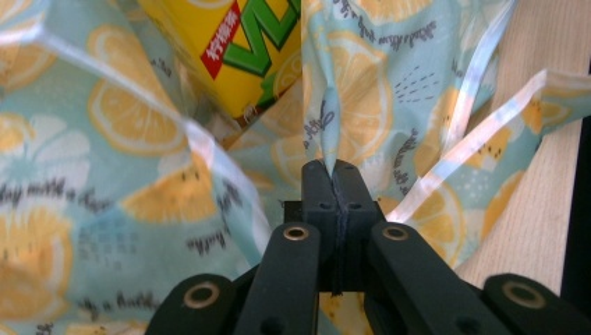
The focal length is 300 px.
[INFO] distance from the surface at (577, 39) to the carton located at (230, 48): 19.0 cm
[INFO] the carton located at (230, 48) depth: 12.1 cm
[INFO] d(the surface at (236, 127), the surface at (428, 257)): 12.7 cm
